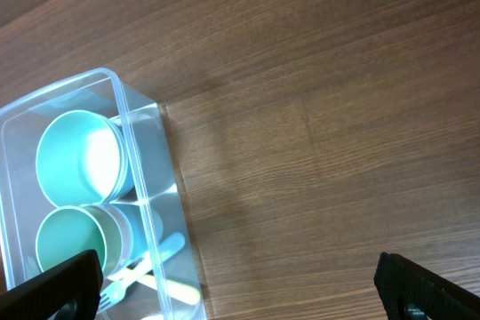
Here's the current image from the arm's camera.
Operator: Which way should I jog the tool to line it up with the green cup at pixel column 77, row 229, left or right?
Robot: That's left.
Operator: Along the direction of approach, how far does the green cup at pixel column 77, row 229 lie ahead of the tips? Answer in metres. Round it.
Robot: Approx. 0.16 metres.
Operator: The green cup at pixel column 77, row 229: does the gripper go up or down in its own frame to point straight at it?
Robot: It's down in the gripper's frame.
